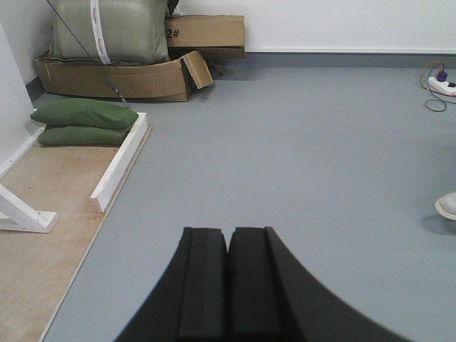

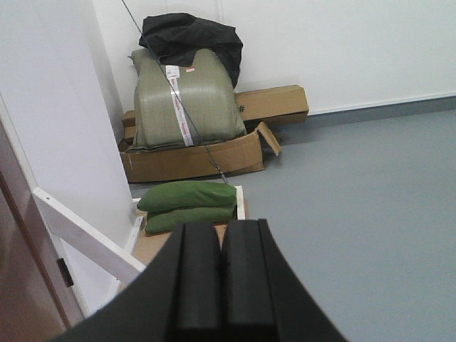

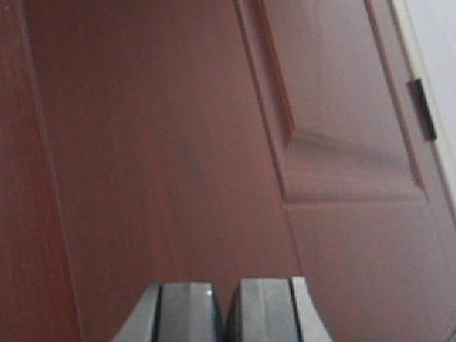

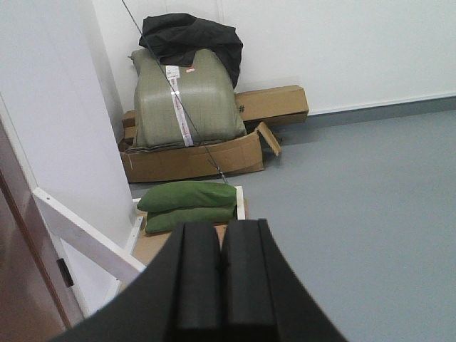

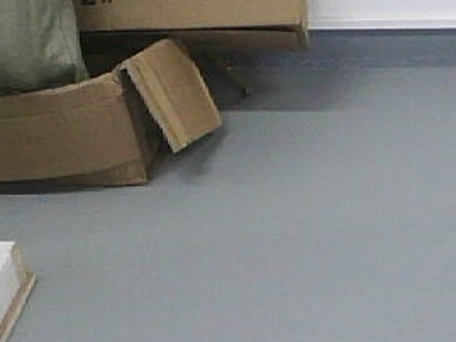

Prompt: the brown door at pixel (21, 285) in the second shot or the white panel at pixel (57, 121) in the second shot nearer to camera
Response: the brown door

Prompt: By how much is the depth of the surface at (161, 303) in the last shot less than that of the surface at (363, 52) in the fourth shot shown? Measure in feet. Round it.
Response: 3 feet

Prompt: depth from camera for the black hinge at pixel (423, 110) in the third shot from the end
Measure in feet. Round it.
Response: 3 feet

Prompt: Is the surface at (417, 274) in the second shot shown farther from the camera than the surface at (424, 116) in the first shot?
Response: no

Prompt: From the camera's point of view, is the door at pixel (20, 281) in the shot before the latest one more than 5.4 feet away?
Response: no

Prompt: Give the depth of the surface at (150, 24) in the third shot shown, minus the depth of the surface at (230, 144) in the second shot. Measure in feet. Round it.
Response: -6 feet

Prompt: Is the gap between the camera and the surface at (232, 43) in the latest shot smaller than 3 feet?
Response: no

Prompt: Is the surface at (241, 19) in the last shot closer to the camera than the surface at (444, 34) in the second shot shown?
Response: yes

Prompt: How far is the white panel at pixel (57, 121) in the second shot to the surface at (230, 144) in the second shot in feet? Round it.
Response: 3 feet

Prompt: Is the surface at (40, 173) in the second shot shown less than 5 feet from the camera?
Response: yes

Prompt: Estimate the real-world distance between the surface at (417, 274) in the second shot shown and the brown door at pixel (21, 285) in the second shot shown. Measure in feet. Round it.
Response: 4 feet

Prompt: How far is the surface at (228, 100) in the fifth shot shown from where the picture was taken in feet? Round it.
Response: 7 feet

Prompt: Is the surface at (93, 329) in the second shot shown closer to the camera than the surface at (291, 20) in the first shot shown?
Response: yes

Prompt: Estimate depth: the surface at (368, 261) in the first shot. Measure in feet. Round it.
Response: 4 feet

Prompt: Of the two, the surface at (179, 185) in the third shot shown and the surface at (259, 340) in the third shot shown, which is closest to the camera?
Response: the surface at (259, 340) in the third shot shown

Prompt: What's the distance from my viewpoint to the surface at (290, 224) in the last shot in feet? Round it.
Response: 6 feet

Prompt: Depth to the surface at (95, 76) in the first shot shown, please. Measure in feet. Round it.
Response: 7 feet

